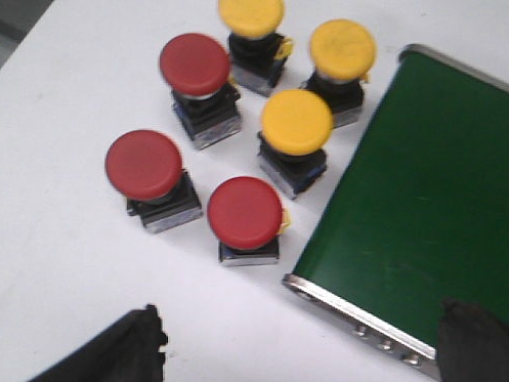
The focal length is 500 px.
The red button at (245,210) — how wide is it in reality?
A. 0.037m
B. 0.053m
A
